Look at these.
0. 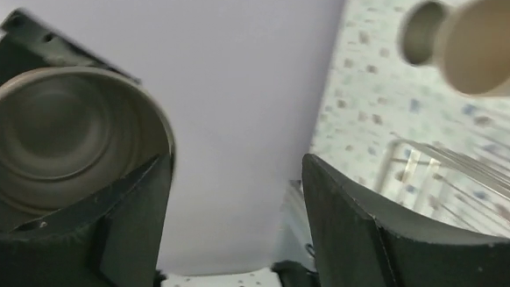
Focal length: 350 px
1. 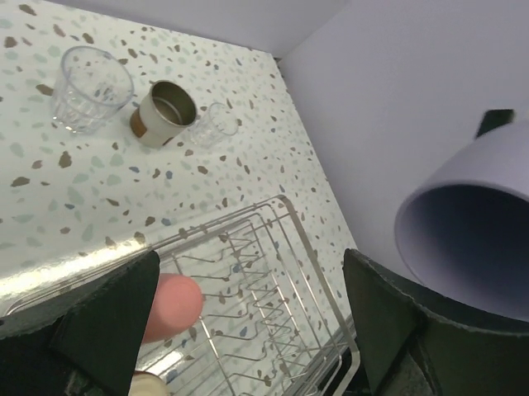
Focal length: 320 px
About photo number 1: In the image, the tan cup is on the left.
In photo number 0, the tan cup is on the right.
